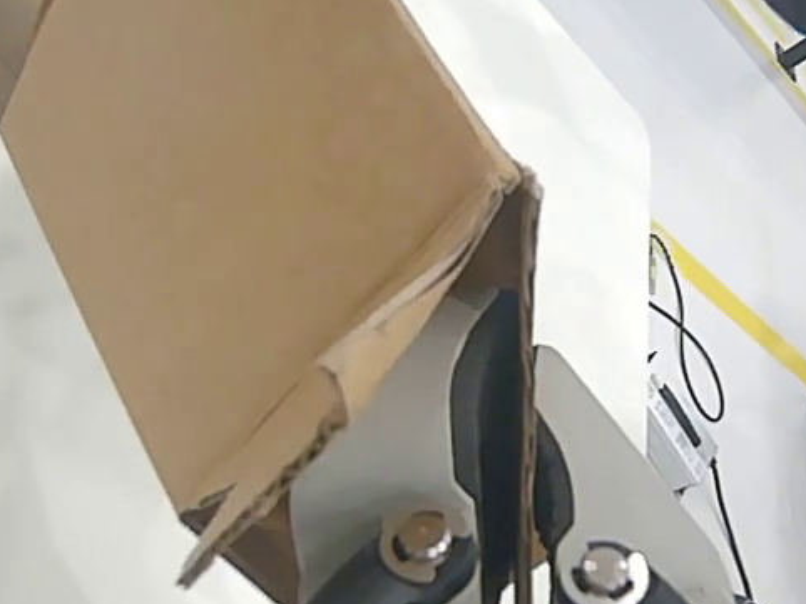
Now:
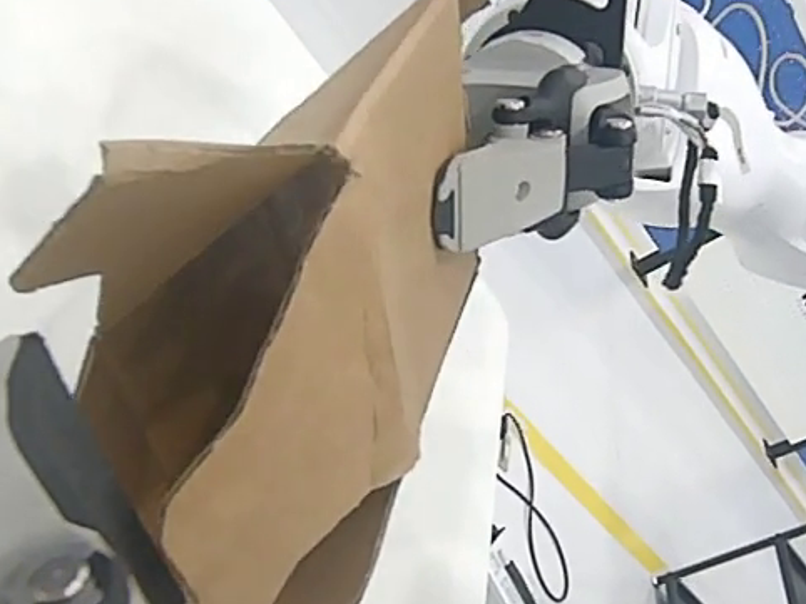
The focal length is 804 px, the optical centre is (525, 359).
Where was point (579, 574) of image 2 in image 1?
[735, 393]
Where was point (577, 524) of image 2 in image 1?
[731, 342]
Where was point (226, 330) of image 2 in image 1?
moved
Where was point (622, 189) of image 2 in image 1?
moved
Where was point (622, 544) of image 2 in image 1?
[779, 359]
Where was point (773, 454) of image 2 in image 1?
out of view
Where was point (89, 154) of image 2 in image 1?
out of view
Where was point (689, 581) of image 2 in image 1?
out of view
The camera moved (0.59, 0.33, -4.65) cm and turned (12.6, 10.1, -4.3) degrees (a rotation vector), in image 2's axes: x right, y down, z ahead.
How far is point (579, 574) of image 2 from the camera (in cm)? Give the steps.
Same point in image 1: (735, 393)
Lens distortion: small
With the camera's turn undone = (735, 393) rotated by (-12.6, -10.1, 4.3) degrees = (583, 582)
Parallax in y = 582 - 574 = 8 px, too small to triangulate
Estimated depth ≈ 197.9 cm
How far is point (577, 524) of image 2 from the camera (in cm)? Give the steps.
Same point in image 1: (731, 342)
Lens distortion: small
With the camera's turn undone = (731, 342) rotated by (-12.6, -10.1, 4.3) degrees = (581, 529)
Parallax in y = 529 - 524 = 5 px, too small to triangulate
Estimated depth ≈ 209.8 cm
